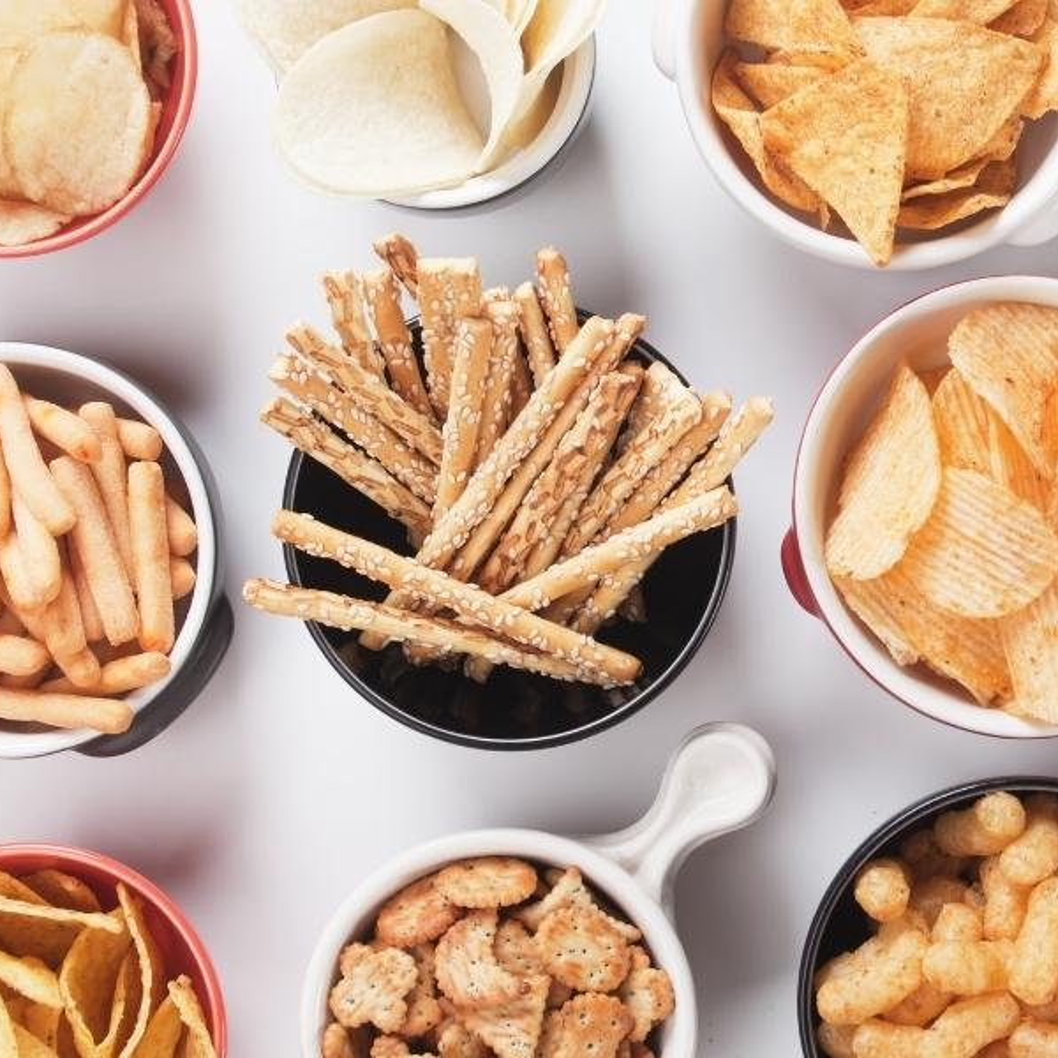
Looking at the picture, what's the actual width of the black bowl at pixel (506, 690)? approx. 0.143 m
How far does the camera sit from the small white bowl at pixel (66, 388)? approx. 0.745 m
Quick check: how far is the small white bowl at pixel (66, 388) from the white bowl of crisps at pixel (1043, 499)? approx. 0.320 m
